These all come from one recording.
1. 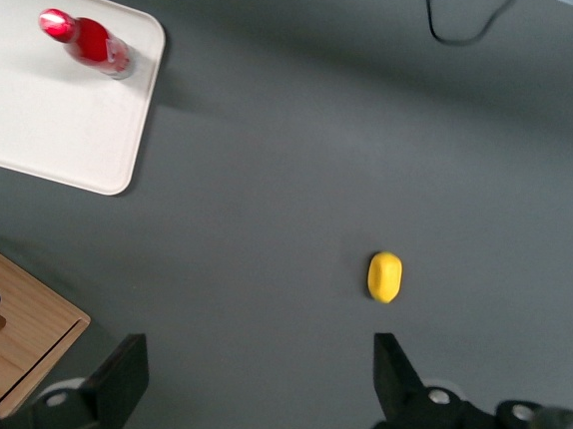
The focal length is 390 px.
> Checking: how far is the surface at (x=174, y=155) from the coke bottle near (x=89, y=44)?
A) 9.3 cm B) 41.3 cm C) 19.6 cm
C) 19.6 cm
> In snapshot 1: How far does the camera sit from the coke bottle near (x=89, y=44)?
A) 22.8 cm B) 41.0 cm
B) 41.0 cm
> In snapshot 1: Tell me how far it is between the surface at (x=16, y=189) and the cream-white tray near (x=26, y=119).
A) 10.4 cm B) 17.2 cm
A) 10.4 cm
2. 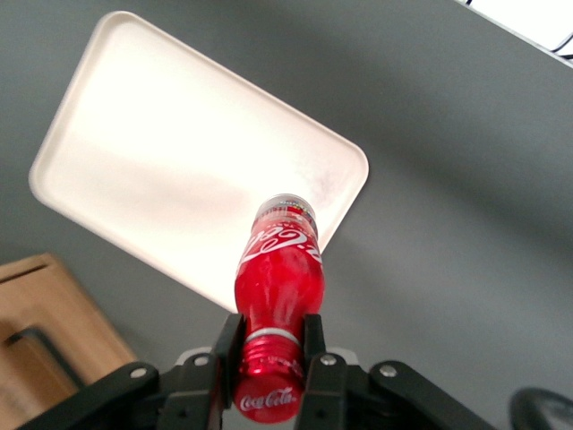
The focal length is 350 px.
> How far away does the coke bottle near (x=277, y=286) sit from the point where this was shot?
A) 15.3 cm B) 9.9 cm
A) 15.3 cm
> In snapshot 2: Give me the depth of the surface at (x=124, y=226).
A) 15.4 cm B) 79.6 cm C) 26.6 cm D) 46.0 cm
D) 46.0 cm
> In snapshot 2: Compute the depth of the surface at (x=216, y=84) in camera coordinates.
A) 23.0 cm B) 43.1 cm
B) 43.1 cm
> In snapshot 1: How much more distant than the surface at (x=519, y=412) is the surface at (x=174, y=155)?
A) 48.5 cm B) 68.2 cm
A) 48.5 cm
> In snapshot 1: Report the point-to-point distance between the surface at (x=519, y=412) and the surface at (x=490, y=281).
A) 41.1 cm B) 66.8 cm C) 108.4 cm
B) 66.8 cm
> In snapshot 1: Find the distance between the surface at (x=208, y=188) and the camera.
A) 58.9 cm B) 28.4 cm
A) 58.9 cm
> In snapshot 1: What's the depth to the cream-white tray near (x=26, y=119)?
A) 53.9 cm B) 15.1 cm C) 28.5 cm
A) 53.9 cm
